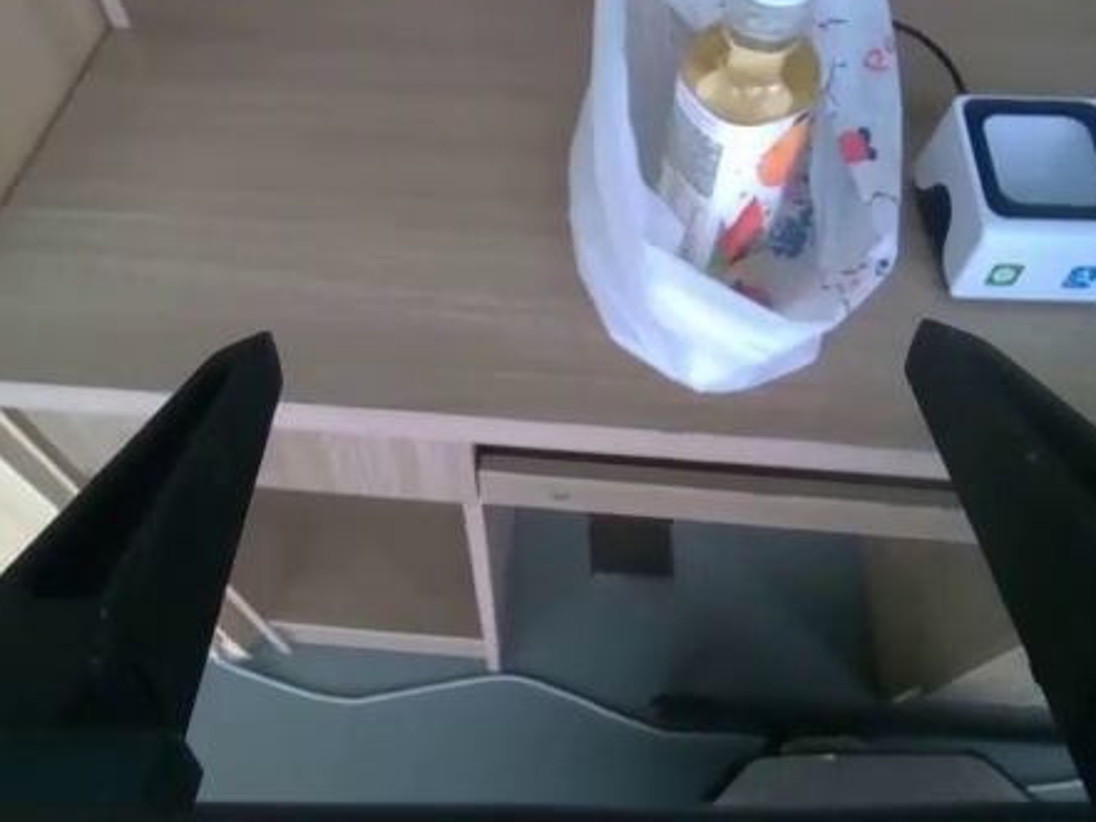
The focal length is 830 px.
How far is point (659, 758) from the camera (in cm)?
102.9
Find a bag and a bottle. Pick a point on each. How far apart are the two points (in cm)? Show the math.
Bag: at (726, 334), depth ≈ 39.6 cm
Bottle: at (749, 80), depth ≈ 39.4 cm
Difference in the image plane ≈ 12.2 cm
Depth difference = 39.6 − 39.4 = 0.2 cm
Distance = √(difference in the image plane² + depth difference²) = √(12.2² + 0.2²) = 12.2 cm
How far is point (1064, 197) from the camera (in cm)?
47.1
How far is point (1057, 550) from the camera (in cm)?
9.4
